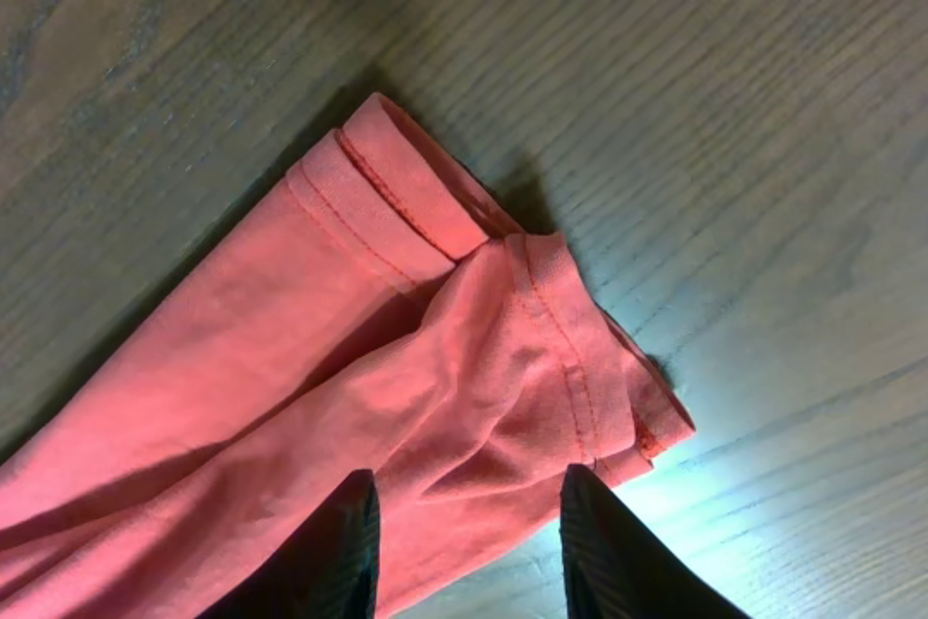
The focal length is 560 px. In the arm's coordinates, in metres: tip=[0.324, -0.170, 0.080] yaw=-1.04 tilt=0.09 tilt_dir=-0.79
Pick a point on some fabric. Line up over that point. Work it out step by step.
Fabric: at (385, 337)
Going straight down, the gripper lands at: (444, 323)
Offset right in the picture ≈ -0.018 m
Offset up in the picture ≈ -0.011 m
Picture right, in the arm's axes = (cos(yaw), sin(yaw)) = (cos(-1.04), sin(-1.04)) = (0.506, -0.862)
Picture up, in the arm's axes = (-sin(yaw), cos(yaw)) = (0.862, 0.506)
Move = offset right × picture right + offset up × picture up = -0.018 × (0.506, -0.862) + (-0.011) × (0.862, 0.506) = (-0.019, 0.010) m
Target = tip + move = (0.324, -0.170) + (-0.019, 0.010) = (0.305, -0.160) m
Distance to move = √((-0.019)² + 0.010²) = 0.021 m
Lined up before moving (within 0.02 m)? 0.021 ≥ 0.02, so no
